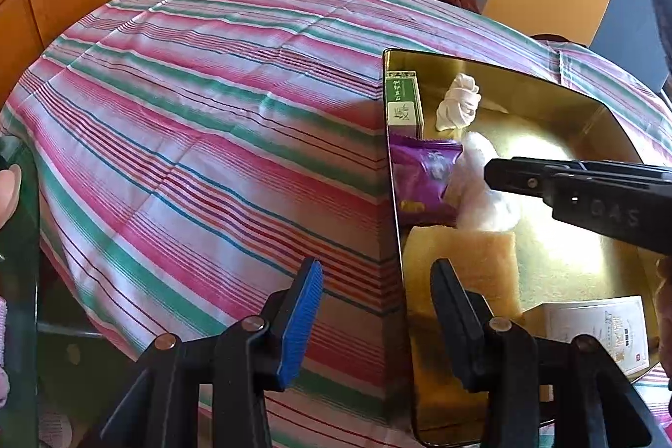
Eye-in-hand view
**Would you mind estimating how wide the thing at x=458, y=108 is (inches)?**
1.2

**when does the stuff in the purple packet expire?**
Can't tell, no expiry date is readable in the photo.

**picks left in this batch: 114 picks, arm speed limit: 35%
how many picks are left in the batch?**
114 picks

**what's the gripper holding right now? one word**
Nothing

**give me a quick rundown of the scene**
A gold-coloured tray sits on a striped pink, green and white cloth, holding a purple packet, a small green and white box, a yellowish sponge-like block, some white fluffy material and a white box with printing. Black gripper fingers come in from the bottom, one with a blue inner face. Another black device with lettering on it reaches in from the right.

